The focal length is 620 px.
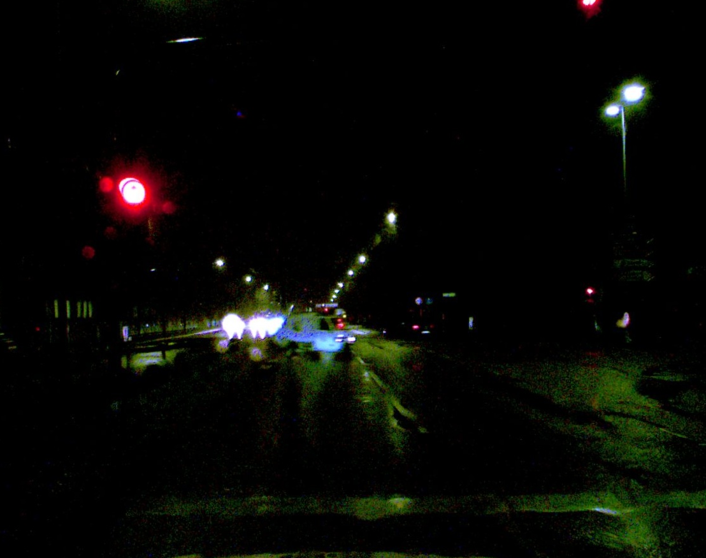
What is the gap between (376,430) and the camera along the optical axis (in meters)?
8.51

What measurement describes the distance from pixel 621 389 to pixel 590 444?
575 cm

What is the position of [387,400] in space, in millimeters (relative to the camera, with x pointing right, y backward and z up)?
(650, -11415, -2223)

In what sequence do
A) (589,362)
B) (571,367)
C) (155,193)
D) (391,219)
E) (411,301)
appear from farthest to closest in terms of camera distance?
(391,219)
(411,301)
(589,362)
(571,367)
(155,193)

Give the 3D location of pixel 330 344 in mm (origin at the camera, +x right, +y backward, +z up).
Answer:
(-831, -22799, -2380)

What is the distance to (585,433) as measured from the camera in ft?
26.6

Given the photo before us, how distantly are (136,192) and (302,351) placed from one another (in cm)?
1575

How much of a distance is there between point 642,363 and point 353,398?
10506 millimetres

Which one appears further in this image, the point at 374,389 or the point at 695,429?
the point at 374,389

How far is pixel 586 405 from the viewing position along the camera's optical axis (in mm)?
10529

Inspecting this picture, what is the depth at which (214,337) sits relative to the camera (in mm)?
18949

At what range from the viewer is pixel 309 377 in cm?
2318

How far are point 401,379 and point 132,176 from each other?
8776mm

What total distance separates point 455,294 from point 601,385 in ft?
110

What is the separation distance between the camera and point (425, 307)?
53.2 meters

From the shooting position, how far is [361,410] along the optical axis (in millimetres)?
10263

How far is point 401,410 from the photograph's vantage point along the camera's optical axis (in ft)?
33.4

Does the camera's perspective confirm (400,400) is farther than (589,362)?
No

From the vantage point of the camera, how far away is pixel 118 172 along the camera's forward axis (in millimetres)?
8929

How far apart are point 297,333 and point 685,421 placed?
16.0 m

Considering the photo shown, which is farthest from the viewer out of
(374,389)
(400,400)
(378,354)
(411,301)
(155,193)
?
(411,301)

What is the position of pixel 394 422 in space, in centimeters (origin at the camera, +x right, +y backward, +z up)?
(61, -896, -207)

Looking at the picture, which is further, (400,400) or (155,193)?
(400,400)
